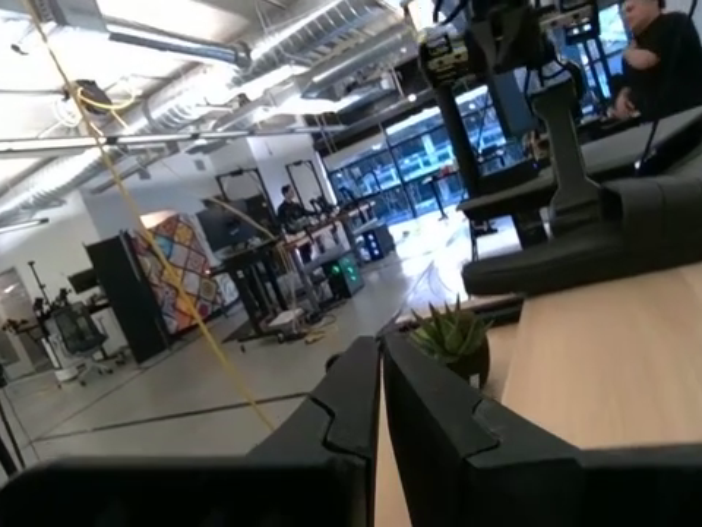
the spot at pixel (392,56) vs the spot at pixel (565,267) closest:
the spot at pixel (565,267)
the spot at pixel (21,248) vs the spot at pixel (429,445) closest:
the spot at pixel (429,445)
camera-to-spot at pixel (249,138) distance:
18.4 feet
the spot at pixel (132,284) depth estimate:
17.6 feet
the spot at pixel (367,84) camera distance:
18.1 feet
